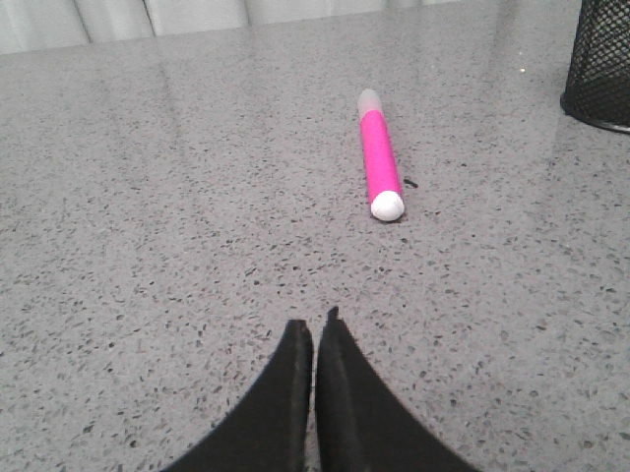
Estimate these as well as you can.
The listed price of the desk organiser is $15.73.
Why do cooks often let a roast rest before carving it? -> Resting helps the meat keep more of its juices when it is cut.
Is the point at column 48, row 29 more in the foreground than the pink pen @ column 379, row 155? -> No
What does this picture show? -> A bright pink pen-like object with pale ends lies on a speckled grey surface, with dark gripper fingers at the bottom and part of a black mesh container at the upper right.
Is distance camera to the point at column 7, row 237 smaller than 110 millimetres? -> No
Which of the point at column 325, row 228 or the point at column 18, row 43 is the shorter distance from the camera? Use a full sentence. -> Looking at the point at column 325, row 228 and the point at column 18, row 43, the camera sits closer to the point at column 325, row 228.
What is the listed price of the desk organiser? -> The desk organiser is listed at $15.73.
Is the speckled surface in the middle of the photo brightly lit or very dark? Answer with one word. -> Bright
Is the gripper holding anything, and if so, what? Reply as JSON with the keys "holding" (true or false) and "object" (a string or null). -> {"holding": false, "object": null}
